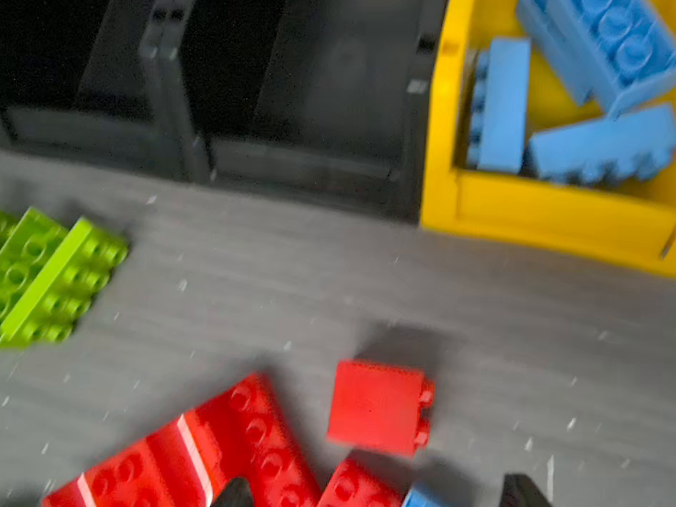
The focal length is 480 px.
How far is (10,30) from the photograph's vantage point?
0.27 meters

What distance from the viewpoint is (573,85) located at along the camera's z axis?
226 millimetres

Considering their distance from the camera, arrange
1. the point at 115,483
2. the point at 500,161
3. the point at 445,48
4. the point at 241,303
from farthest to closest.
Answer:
the point at 241,303 > the point at 115,483 > the point at 500,161 > the point at 445,48

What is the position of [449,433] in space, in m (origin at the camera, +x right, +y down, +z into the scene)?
(0.054, 0.079, 0.228)

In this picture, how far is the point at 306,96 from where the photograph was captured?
10.96 inches

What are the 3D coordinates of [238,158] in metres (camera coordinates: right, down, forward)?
(-0.047, -0.044, 0.238)

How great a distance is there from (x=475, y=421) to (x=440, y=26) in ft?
0.54

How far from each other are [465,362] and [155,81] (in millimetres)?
188

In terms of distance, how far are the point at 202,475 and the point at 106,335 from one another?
0.350 ft

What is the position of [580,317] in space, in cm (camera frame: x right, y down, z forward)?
(11.8, 2.9, 22.2)

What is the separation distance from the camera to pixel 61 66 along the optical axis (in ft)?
0.98

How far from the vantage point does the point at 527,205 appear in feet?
0.64

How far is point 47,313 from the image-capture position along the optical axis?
0.27 meters

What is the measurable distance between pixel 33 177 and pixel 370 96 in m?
0.22

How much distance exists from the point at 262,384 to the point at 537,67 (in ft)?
0.69

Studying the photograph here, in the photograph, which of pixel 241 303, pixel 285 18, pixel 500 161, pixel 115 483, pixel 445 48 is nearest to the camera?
pixel 445 48

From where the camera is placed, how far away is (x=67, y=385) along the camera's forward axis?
0.29 metres

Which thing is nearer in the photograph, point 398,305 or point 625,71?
point 625,71

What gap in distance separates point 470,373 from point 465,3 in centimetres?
15.5

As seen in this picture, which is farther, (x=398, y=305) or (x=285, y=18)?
(x=285, y=18)

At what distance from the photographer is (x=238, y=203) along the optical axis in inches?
11.04

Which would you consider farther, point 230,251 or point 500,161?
point 230,251

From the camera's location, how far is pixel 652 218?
0.598 feet
